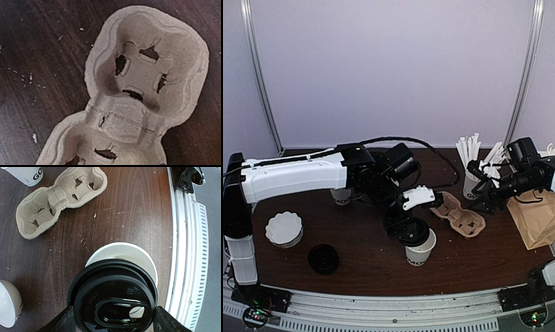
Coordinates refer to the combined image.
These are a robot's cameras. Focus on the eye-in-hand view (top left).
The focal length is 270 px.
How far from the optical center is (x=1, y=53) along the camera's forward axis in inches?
10.72

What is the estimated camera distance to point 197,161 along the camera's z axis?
270 mm

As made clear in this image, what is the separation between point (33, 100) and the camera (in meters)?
0.266

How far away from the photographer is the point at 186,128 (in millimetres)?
277

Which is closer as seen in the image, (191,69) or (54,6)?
(191,69)

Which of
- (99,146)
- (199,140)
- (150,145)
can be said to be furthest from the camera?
(199,140)

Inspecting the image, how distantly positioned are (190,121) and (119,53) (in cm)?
10.4

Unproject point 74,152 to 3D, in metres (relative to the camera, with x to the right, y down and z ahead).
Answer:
(-0.032, 0.066, 0.246)

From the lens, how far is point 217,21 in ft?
1.014

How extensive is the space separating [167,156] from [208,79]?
9.5 centimetres

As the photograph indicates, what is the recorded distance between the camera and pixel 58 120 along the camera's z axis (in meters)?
0.264

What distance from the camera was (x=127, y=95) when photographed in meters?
0.247

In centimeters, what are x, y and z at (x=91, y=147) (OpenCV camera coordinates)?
(-1.7, 6.4, 25.8)

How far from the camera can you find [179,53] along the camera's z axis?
0.272 m

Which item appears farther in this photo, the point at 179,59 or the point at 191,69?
the point at 179,59

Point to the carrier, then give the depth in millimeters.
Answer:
(137, 111), 230 millimeters

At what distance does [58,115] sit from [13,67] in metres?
0.069

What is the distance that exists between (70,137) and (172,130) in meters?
0.107
